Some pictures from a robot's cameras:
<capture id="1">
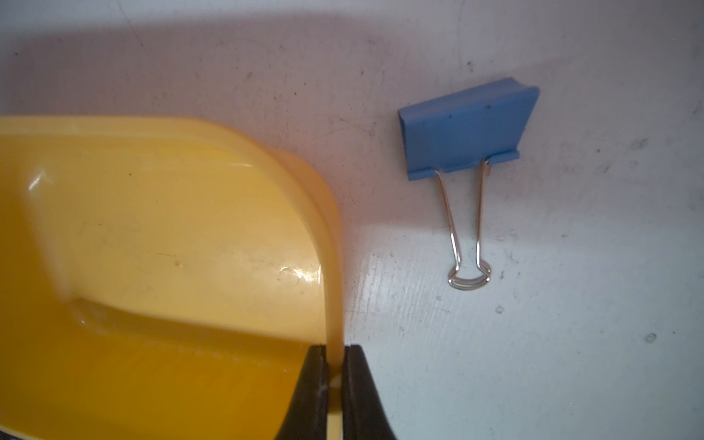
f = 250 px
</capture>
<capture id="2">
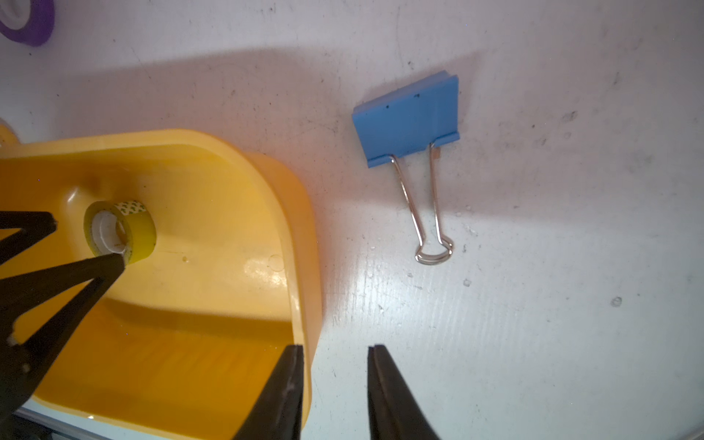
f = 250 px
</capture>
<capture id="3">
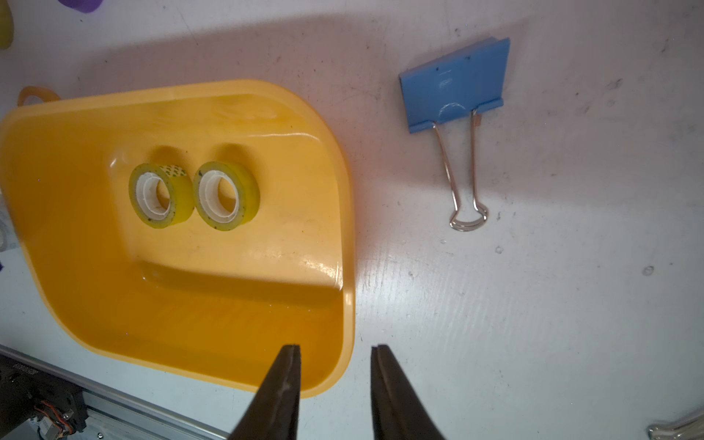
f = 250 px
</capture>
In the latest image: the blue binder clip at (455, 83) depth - 13.0 cm.
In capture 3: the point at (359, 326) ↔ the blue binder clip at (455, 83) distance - 17.0 cm.
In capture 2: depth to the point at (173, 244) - 19.4 cm.
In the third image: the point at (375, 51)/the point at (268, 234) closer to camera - The point at (375, 51).
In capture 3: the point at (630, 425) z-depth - 16.8 cm.
